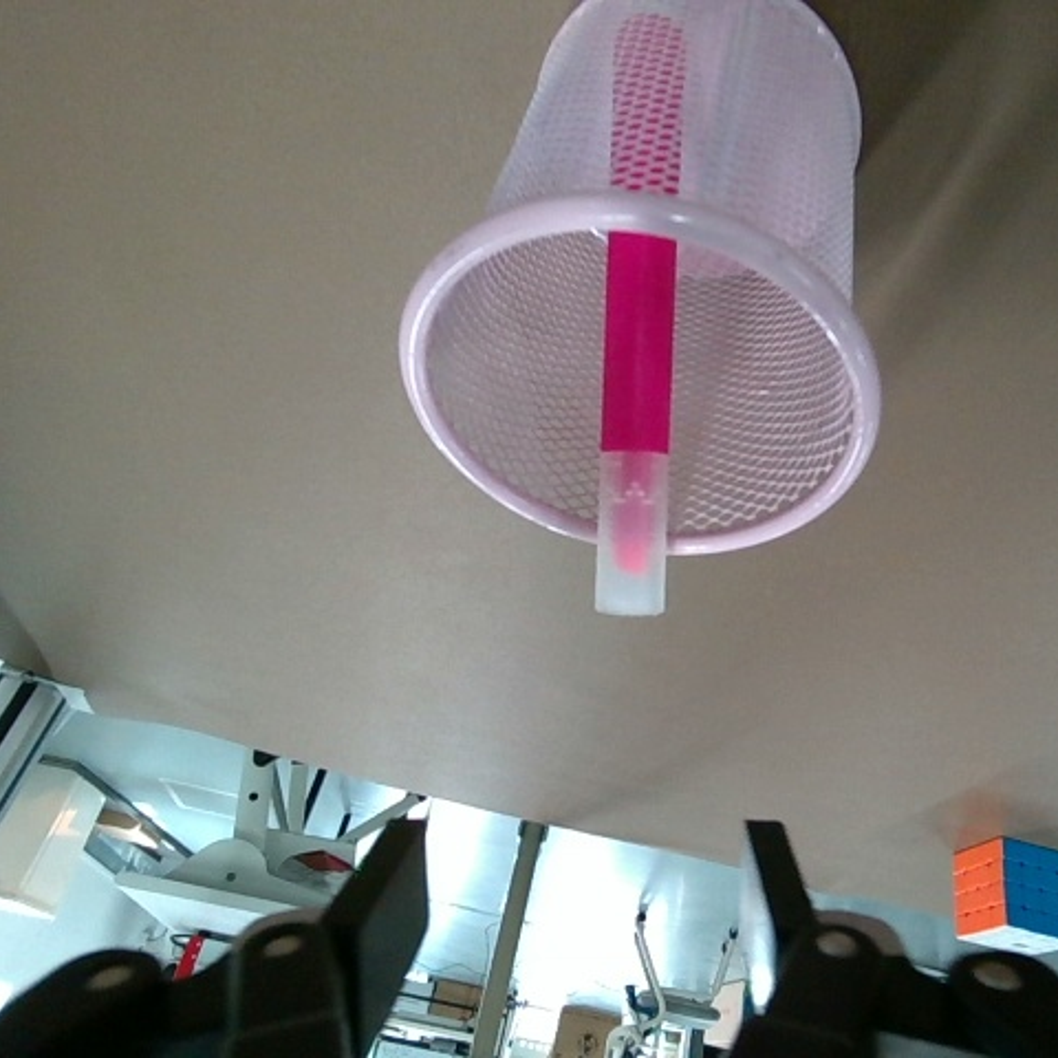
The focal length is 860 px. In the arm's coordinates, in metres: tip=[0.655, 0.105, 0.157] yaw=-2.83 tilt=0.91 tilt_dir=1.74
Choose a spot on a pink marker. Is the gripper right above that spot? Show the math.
Pink marker: at (649, 49)
Where the gripper would land: (693, 299)
Gap right in the picture: about -0.005 m
Gap up in the picture: about 0.094 m
Picture right, in the arm's axes = (cos(yaw), sin(yaw)) = (cos(-2.83), sin(-2.83)) = (-0.952, -0.307)
Picture up, in the arm's axes = (-sin(yaw), cos(yaw)) = (0.307, -0.952)
Move = gap right * picture right + gap up * picture up = -0.005 * (-0.952, -0.307) + 0.094 * (0.307, -0.952) = (0.034, -0.088) m
Goal = tip + move = (0.655, 0.105) + (0.034, -0.088) = (0.689, 0.017) m
Distance to move = sqrt(0.034^2 + (-0.088)^2) = 0.094 m
Lined up (within 0.02 m)? 0.094 >= 0.02, so no
